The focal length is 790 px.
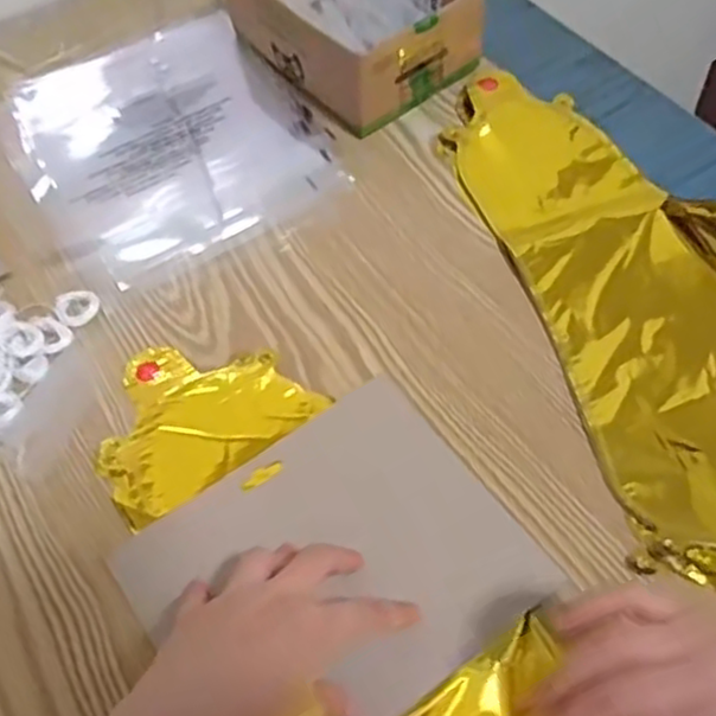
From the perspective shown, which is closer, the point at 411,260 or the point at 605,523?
the point at 605,523

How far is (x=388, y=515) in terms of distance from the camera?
0.438 m

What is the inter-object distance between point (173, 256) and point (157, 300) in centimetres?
3.7

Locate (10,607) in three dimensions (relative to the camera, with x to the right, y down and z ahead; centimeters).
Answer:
(-18.7, 13.5, 42.1)

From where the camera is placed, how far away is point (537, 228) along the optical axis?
1.766 ft

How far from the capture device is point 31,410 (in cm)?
48.5

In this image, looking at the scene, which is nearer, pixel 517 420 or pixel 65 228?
pixel 517 420

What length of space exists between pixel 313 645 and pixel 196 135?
419 mm

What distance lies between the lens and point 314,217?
56.4cm

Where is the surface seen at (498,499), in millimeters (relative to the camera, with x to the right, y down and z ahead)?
(79, 80, 436)

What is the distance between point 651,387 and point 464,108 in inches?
10.78

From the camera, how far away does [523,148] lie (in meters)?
0.587

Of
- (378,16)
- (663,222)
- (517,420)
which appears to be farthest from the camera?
(378,16)

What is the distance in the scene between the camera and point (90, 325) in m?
0.522

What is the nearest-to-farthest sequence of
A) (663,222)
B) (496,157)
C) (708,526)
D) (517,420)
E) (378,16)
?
(708,526), (517,420), (663,222), (496,157), (378,16)

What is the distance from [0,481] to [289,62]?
38.3 cm

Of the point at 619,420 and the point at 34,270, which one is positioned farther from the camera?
the point at 34,270

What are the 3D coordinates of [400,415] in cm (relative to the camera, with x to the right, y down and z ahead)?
(2.6, 3.5, 46.7)

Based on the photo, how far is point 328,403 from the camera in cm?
47.5

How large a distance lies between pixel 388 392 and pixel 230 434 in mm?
97

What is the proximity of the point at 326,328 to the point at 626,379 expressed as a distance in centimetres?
18.9

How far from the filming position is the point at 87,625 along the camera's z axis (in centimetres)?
41.1

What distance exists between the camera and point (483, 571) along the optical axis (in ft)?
1.369
